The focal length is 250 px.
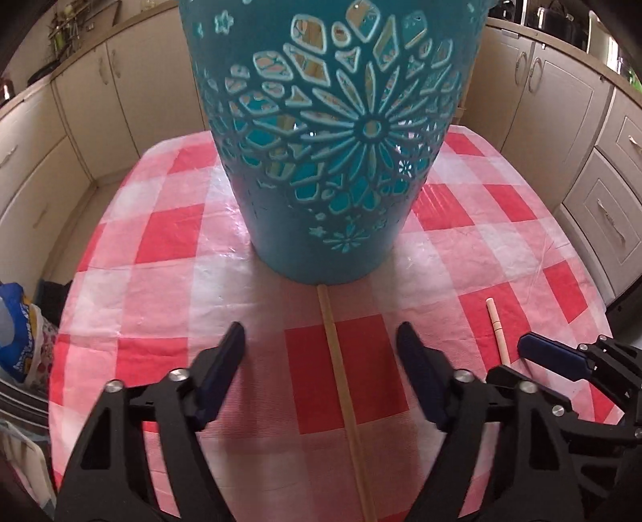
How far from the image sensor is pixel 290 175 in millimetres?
79

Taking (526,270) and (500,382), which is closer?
(500,382)

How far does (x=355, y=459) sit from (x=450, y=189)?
231 millimetres

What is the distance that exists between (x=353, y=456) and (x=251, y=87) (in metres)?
0.15

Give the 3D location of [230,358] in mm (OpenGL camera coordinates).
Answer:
(-38, -41, -95)

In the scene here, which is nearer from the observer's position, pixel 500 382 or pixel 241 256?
pixel 500 382

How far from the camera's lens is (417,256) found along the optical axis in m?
0.16

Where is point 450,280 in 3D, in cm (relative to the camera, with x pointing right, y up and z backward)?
(8.9, -1.3, -15.1)

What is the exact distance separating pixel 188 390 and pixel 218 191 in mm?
170

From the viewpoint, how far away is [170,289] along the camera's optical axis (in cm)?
13.9

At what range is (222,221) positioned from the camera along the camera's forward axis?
0.577 feet

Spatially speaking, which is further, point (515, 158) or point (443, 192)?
point (515, 158)

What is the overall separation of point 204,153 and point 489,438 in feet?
1.13

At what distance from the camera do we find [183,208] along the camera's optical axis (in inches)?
7.23

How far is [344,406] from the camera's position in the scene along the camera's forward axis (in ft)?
0.35

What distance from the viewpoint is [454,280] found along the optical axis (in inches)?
5.93

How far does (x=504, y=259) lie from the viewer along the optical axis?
0.16 m

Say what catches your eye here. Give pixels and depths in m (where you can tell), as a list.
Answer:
- blue bag [19,333]
- red-checked tablecloth [168,237]: 0.165 m
- teal cut-out basket [333,140]: 0.065 m
